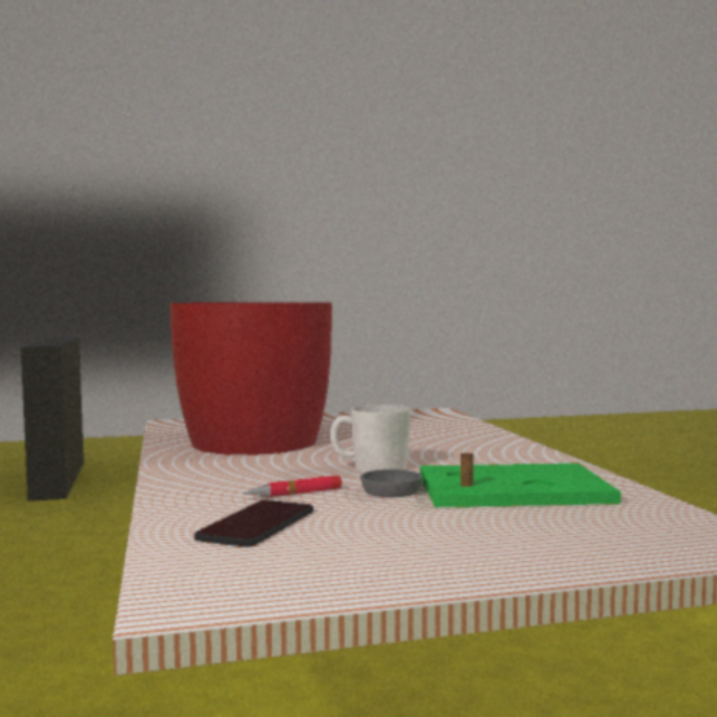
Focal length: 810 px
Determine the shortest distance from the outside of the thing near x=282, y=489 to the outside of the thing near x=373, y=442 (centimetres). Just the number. 8.6
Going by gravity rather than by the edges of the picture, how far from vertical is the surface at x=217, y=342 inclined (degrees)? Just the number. 2
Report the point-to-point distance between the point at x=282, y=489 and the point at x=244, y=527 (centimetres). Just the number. 15.2
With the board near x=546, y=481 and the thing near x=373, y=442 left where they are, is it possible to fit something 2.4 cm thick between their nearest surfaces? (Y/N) Y.
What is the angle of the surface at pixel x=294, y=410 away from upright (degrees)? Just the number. 11
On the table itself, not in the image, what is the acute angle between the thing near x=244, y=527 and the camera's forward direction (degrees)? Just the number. 23
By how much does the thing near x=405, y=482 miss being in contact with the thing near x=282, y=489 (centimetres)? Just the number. 2.4
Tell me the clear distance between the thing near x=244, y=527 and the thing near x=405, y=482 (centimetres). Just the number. 8.8
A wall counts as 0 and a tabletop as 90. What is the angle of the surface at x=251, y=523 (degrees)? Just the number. 90
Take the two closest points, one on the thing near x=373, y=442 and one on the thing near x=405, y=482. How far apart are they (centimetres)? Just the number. 5.6
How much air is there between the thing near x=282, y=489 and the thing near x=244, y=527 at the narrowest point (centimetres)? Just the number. 3.1
